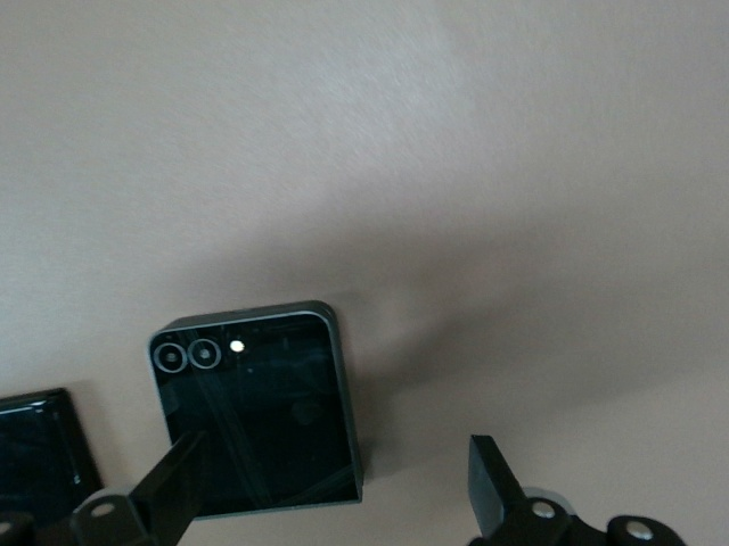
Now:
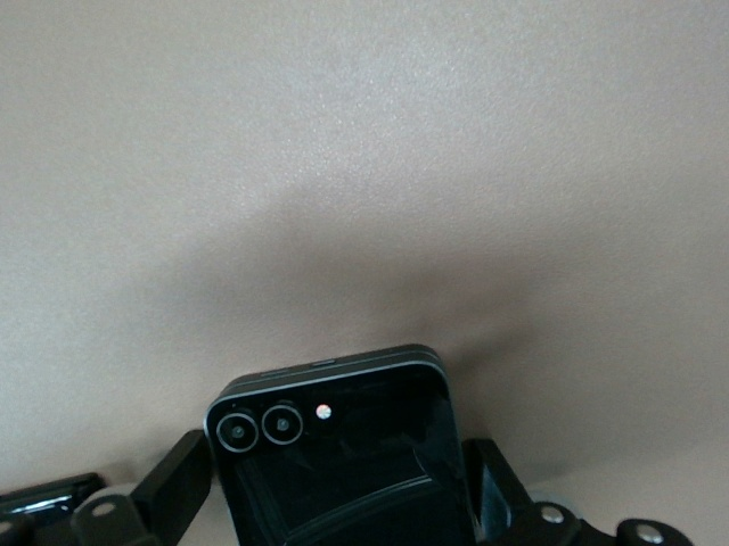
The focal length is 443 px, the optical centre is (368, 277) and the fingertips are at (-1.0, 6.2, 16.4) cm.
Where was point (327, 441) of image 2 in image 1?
[239, 368]
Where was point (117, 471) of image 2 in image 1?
[81, 387]
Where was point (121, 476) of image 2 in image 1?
[84, 390]
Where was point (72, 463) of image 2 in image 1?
[45, 379]
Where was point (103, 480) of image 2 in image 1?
[68, 393]
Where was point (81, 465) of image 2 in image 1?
[52, 381]
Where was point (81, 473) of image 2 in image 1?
[52, 388]
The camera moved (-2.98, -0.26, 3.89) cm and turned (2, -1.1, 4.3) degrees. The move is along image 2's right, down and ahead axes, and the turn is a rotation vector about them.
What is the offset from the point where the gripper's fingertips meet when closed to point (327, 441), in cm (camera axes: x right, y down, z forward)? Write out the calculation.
Match in image 1: (239, 368)
Lens distortion: small
Without the rotation = (239, 368) rotated by (-2, 1.1, -4.3) degrees = (255, 393)
Shift in x = 255 - 327 = -72 px
Pixels from centre = 255 - 368 = -113 px
Depth = (focal length × move right - pixels from centre × move ahead) / shift = (443 × (-2.98) - (-113) × 3.89) / (-72) = (-1320.14 - (-439.57)) / (-72) = -880.57 / (-72) = 12.2 cm
Right of the camera = (x - centre x) × depth / focal length = (327 - 368) × 12.2 / 443 = -1.1 cm
Down from the camera = (y - centre y) × depth / focal length = (441 - 277) × 12.2 / 443 = 4.5 cm
Offset = (right, down, depth) - fingertips = (-1.1, 4.5, 12.2) - (-1.0, 6.2, 16.4) = (-0.1, -1.7, -4.2) cm
If I closed now, would that point be between the fingertips? no
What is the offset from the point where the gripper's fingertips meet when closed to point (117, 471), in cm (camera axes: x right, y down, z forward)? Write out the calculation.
Match in image 1: (81, 387)
Lens distortion: small
Without the rotation = (81, 387) rotated by (-2, 1.1, -4.3) degrees = (100, 423)
Shift in y = 423 - 471 = -48 px
Pixels from centre = 423 - 277 = 146 px
Depth = (focal length × move down - pixels from centre × move ahead) / shift = (443 × (-0.26) - 146 × 3.89) / (-48) = (-115.18 - 567.94) / (-48) = -683.12 / (-48) = 14.2 cm
Right of the camera = (x - centre x) × depth / focal length = (117 - 368) × 14.2 / 443 = -8.0 cm
Down from the camera = (y - centre y) × depth / focal length = (471 - 277) × 14.2 / 443 = 6.2 cm
Offset = (right, down, depth) - fingertips = (-8.0, 6.2, 14.2) - (-1.0, 6.2, 16.4) = (-7.0, 0.0, -2.2) cm
If I closed now, would that point be between the fingertips? no
